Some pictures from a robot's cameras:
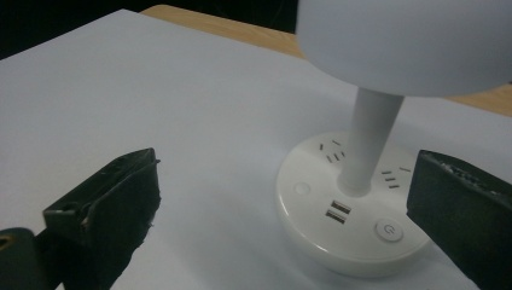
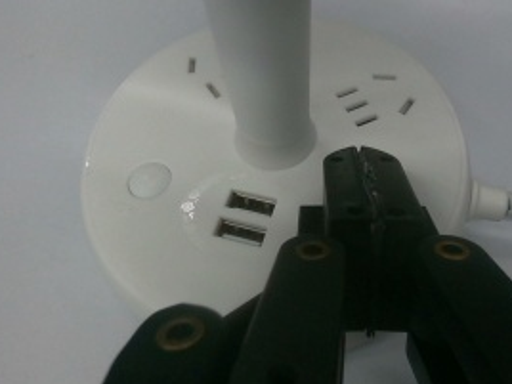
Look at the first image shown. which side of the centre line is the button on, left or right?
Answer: Right
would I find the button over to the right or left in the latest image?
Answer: Left
